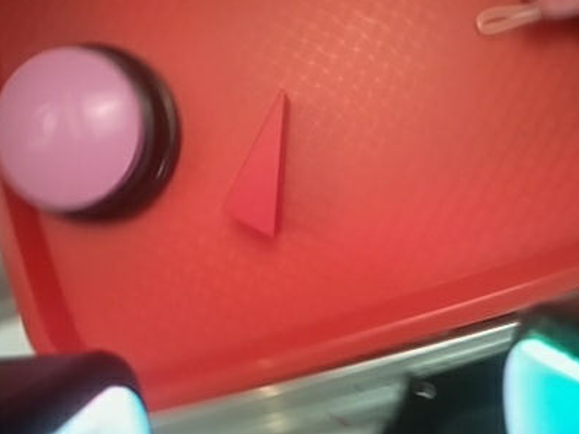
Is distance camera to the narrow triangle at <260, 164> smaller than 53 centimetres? yep
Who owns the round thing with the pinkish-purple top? I can't tell from the photo who owns it.
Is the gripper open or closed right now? It looks open.
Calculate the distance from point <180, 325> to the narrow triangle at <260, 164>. 9.6 centimetres
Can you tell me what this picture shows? A red tray holds a thin red wedge-shaped piece and a round pinkish-purple button-like object with a black base, with parts of a gripper at the bottom edge.
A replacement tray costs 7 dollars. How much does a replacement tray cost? 7 dollars
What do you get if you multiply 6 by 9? 54
